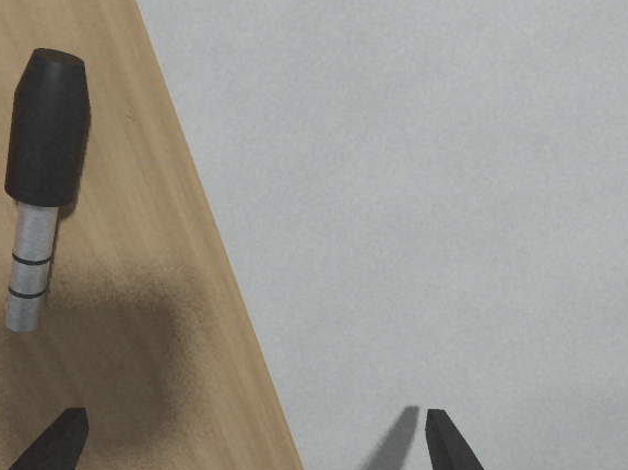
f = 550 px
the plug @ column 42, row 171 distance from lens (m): 0.088
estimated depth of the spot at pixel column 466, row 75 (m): 0.093
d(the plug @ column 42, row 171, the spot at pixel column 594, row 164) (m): 0.095
